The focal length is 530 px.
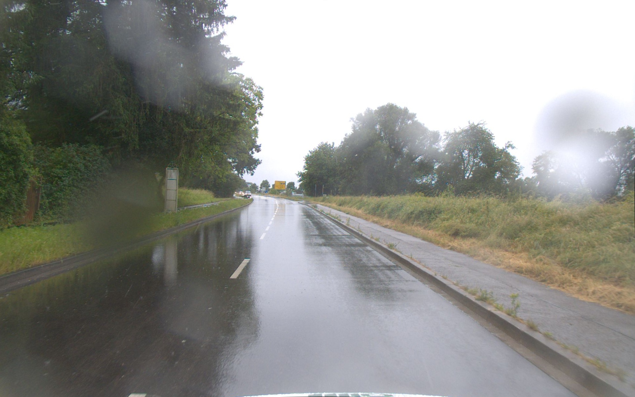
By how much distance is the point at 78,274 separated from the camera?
12088 millimetres

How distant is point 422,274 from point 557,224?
5.53 metres

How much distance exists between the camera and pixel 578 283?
8664 millimetres

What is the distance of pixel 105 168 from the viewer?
80.1ft

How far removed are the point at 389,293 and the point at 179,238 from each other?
1595cm

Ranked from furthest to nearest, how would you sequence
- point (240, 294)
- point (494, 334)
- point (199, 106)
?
point (199, 106)
point (240, 294)
point (494, 334)

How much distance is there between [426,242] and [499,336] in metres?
11.9

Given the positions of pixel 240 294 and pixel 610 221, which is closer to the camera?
pixel 240 294

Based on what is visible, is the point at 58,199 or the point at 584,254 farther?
the point at 58,199

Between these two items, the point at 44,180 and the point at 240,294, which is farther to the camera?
the point at 44,180

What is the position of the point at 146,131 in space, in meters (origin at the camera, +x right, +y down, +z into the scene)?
(-8.85, -3.05, 26.79)

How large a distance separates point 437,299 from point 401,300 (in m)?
0.57

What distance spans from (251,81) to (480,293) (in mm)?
37897

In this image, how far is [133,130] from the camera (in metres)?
25.5

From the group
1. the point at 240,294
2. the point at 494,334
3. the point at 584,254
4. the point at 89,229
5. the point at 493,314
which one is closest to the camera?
the point at 494,334

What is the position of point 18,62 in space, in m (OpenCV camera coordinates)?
(-9.26, -3.86, 16.27)

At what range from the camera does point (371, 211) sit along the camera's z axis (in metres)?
37.5

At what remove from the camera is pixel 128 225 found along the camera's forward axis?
17690 mm

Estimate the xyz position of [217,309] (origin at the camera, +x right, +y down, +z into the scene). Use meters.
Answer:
(-1.41, 1.45, 7.13)

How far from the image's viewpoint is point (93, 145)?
82.0 ft

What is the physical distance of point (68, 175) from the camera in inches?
834

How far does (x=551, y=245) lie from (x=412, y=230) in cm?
902

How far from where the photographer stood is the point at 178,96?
2888 cm
